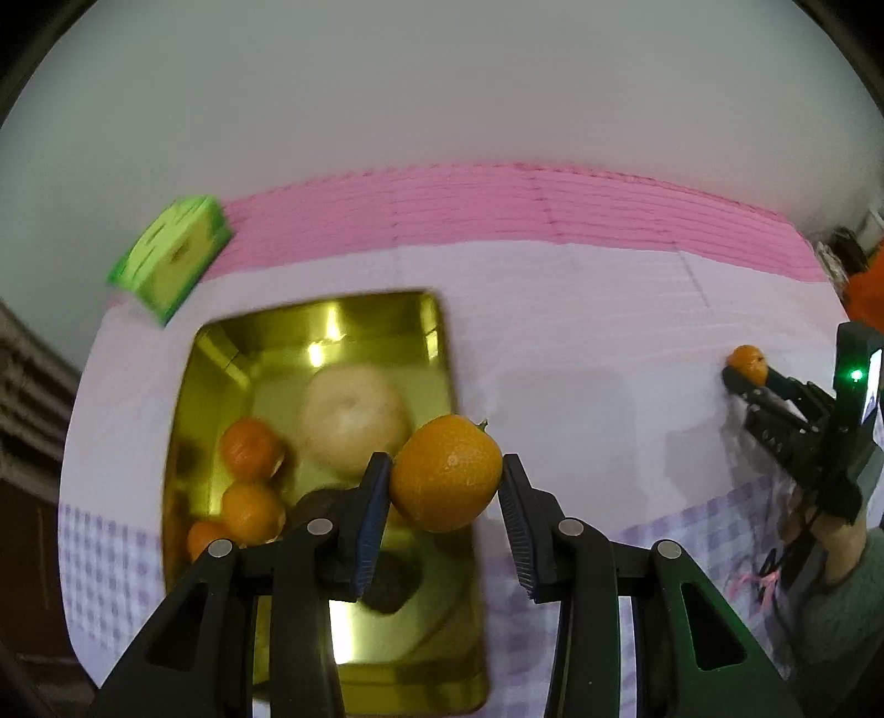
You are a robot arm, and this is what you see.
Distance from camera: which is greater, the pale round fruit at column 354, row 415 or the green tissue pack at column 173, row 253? the green tissue pack
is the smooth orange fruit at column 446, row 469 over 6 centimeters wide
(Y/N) N
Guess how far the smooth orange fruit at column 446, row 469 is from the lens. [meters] 0.104 meters
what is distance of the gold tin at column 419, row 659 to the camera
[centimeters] 14.4 centimeters
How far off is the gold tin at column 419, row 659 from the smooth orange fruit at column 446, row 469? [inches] 5.5 inches
